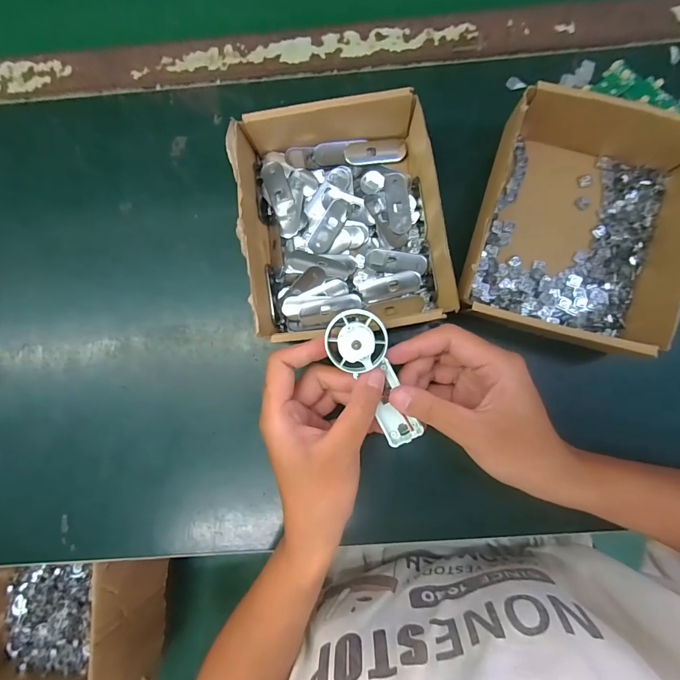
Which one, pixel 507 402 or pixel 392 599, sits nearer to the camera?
pixel 507 402

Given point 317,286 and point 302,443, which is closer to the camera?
point 302,443

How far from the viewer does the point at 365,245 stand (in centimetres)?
32.0

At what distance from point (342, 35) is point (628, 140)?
24.7cm

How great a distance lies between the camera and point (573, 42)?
12.66 inches

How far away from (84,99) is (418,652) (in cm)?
50.1

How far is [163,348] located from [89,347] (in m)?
0.064

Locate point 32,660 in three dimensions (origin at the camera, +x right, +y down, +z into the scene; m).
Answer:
(-0.749, 0.781, 0.937)

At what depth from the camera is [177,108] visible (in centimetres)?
33.2

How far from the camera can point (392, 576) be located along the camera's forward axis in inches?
13.10

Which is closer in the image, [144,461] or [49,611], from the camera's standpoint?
[144,461]

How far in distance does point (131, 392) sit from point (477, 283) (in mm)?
301

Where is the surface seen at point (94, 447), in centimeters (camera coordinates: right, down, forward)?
(-20.9, 9.2, 32.8)

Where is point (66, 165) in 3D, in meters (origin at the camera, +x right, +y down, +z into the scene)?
(-0.239, -0.153, 0.336)

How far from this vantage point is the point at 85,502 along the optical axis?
1.069ft

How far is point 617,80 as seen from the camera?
314 millimetres

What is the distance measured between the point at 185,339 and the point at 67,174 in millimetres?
179

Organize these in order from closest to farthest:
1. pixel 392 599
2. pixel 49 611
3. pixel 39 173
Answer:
pixel 392 599 < pixel 39 173 < pixel 49 611

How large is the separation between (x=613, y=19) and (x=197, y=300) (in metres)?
0.419

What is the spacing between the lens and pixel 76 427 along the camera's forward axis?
327mm

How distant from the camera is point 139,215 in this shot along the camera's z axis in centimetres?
33.3

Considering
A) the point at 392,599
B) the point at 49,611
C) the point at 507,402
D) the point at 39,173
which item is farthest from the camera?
the point at 49,611

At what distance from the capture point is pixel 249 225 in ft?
0.936
